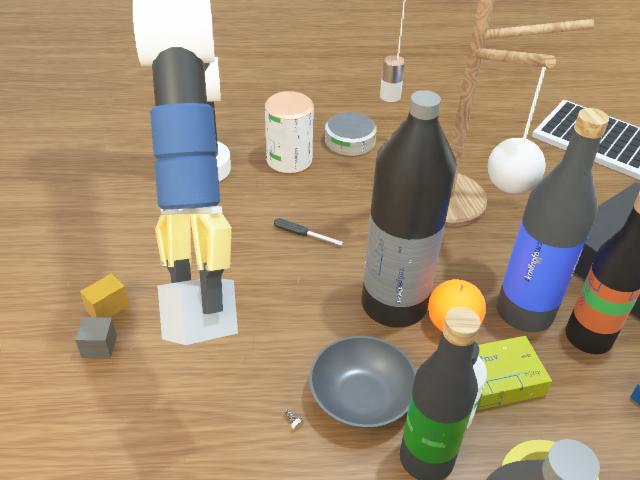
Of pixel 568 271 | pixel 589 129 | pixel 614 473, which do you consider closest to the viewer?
pixel 589 129

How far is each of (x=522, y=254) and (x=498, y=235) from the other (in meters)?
0.198

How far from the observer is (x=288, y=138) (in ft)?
3.480

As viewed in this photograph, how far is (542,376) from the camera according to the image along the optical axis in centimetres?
80.6

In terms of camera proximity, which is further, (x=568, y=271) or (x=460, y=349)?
(x=568, y=271)

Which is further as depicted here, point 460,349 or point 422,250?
point 422,250

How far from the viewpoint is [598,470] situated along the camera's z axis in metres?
0.417

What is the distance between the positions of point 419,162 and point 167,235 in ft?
0.873

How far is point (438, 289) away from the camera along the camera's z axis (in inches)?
34.10

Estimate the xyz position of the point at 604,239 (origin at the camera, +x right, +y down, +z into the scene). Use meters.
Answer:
(0.382, -0.001, 0.940)

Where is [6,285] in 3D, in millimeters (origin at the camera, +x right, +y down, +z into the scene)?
(-414, 60, 924)

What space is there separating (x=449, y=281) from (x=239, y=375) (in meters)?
0.282

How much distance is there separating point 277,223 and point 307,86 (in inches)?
15.50

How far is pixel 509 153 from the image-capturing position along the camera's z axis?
812 mm

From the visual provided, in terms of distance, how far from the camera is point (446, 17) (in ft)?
4.995

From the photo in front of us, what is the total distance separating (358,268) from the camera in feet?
3.166

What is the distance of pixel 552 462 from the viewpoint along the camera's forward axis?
420 mm

